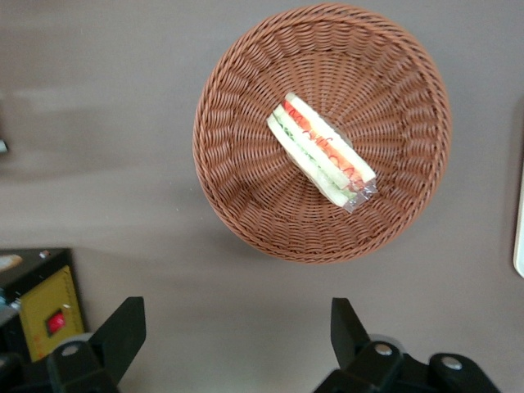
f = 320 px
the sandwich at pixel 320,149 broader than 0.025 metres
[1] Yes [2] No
[1]
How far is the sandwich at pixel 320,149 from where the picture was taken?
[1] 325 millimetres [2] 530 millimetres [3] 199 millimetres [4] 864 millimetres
[1]
